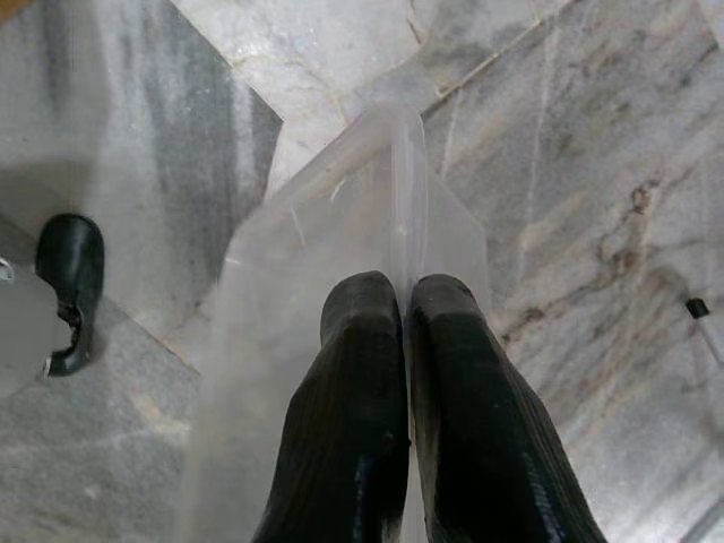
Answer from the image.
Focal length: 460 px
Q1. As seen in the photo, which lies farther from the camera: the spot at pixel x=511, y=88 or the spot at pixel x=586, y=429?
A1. The spot at pixel x=586, y=429.

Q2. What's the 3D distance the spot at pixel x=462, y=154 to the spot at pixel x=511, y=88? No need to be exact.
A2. Roughly 126 millimetres in a straight line.

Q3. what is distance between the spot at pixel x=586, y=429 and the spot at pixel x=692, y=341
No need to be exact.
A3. About 268 millimetres, straight-line.

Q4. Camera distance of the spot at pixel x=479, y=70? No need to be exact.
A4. Around 657 millimetres.

